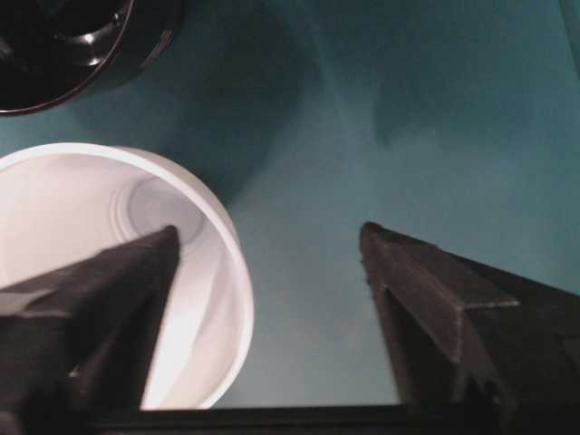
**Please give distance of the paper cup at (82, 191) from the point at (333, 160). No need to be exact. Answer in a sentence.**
It's about 8 cm.

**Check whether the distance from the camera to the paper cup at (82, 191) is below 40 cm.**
Yes

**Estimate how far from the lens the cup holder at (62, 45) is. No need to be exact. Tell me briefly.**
Estimated at 18 cm.

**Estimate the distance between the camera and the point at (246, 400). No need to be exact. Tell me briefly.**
Around 24 cm.

